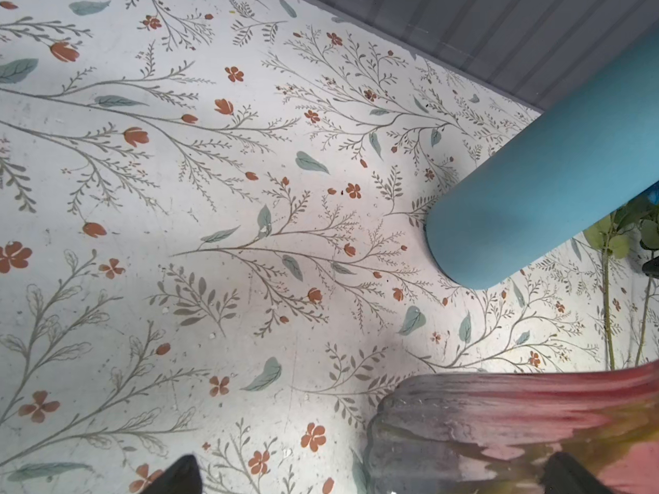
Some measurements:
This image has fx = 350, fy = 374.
am i left of the blue vase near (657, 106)
Answer:
yep
How far vertically does the blue vase sit from the gripper's forward line, in the gripper's own frame?
Answer:
7.8 cm up
After going 10 cm forward, am I still short of the blue vase?
Answer:
yep
